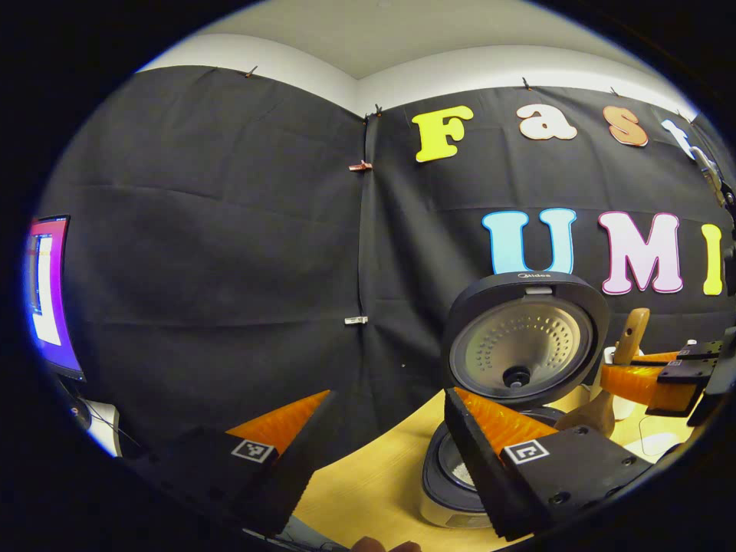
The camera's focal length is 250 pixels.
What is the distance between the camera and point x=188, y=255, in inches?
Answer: 20.9
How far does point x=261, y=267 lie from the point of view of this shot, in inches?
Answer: 27.8
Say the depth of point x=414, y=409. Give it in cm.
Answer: 92.6
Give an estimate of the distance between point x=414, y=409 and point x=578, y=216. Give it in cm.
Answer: 109.3
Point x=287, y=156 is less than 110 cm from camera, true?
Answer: yes
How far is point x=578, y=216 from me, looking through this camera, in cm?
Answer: 56.4
